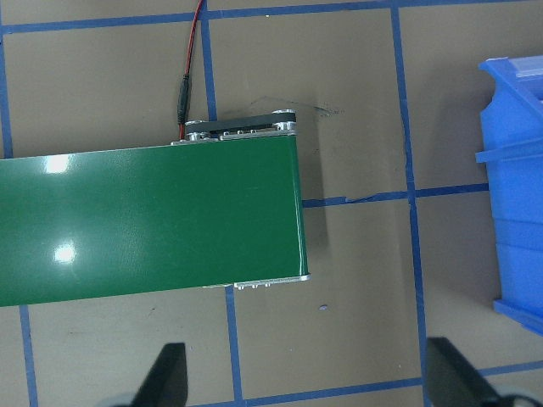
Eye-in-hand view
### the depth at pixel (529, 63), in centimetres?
44.3 cm

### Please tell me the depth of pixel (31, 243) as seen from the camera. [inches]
15.6 in

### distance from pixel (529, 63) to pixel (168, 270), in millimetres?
460 mm

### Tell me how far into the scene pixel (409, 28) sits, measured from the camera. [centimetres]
48.6 cm

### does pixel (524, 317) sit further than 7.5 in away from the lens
yes

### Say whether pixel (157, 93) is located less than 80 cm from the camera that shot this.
yes

